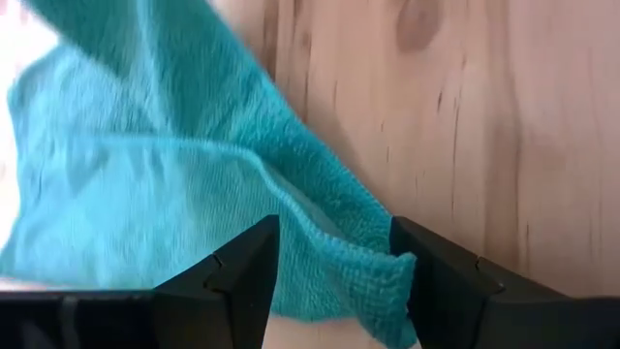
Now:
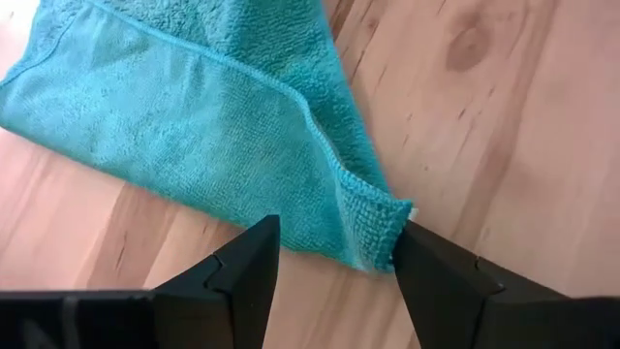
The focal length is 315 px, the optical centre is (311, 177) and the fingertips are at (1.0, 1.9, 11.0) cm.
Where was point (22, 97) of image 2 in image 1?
[26, 247]
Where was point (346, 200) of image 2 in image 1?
[334, 269]
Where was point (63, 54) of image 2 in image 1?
[47, 193]
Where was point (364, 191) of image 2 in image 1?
[354, 255]
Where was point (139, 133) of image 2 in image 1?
[125, 245]
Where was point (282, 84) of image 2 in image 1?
[232, 147]
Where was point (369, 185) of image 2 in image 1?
[359, 247]
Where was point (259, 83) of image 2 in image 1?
[212, 154]
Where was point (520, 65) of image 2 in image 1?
[487, 19]
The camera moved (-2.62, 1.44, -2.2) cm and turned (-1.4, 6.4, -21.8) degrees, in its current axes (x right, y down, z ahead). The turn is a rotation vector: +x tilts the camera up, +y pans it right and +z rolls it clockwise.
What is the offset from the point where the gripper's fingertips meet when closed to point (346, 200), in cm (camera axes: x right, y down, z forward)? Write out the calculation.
In image 1: (334, 269)
Lens distortion: small
With the camera's turn undone = (334, 269) rotated by (1.4, -6.4, 21.8) degrees = (265, 257)
Parallax in x = 265 - 346 = -81 px
Pixels from centre = 265 - 311 = -46 px
Depth = (focal length * move right - pixels from centre * move ahead) / parallax = (315 * (-2.62) - (-46) * (-2.2)) / (-81) = (-825.3 - 101.2) / (-81) = -926.5 / (-81) = 11.4 cm
Right of the camera = (x - centre x) * depth / focal length = (346 - 311) * 11.4 / 315 = 1.3 cm
Down from the camera = (y - centre y) * depth / focal length = (200 - 177) * 11.4 / 315 = 0.8 cm
Offset = (right, down, depth) - fingertips = (1.3, 0.8, 11.4) - (1.0, 1.9, 11.0) = (0.3, -1.1, 0.4) cm
Between the fingers? maybe
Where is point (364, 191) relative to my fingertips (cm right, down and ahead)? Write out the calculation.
In image 1: (354, 255)
Lens distortion: small
With the camera's turn undone = (354, 255) rotated by (1.4, -6.4, 21.8) degrees = (289, 250)
Parallax in x = 289 - 364 = -75 px
Pixels from centre = 289 - 311 = -22 px
Depth = (focal length * move right - pixels from centre * move ahead) / parallax = (315 * (-2.62) - (-22) * (-2.2)) / (-75) = (-825.3 - 48.4) / (-75) = -873.7 / (-75) = 11.6 cm
Right of the camera = (x - centre x) * depth / focal length = (364 - 311) * 11.6 / 315 = 2.0 cm
Down from the camera = (y - centre y) * depth / focal length = (191 - 177) * 11.6 / 315 = 0.5 cm
Offset = (right, down, depth) - fingertips = (2.0, 0.5, 11.6) - (1.0, 1.9, 11.0) = (1.0, -1.4, 0.6) cm
Between the fingers? maybe
